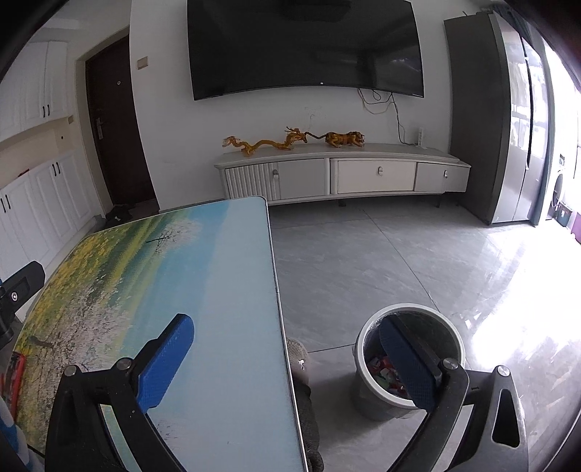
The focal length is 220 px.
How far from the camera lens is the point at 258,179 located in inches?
46.99

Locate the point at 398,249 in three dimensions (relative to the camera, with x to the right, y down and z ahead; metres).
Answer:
(0.576, -0.020, 1.055)

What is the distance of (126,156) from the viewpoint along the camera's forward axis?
1.743 metres

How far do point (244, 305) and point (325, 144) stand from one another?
1314 millimetres

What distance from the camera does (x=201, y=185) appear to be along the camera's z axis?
1463 millimetres

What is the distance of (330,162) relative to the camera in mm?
1175

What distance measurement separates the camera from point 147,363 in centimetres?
6.6

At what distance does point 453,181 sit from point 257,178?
1.416 m

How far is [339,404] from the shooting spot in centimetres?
50.8

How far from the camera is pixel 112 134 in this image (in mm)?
1561

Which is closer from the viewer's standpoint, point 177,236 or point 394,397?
point 394,397

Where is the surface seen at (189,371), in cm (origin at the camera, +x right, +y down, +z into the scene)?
(-9.5, 11.6, 18.3)

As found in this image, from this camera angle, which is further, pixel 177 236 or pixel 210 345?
pixel 177 236

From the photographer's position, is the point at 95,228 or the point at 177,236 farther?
the point at 95,228

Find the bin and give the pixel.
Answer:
(367, 349)

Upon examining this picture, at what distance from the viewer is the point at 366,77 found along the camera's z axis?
3.436 feet

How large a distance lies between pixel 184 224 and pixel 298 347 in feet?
1.497

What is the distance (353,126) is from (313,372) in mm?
1461
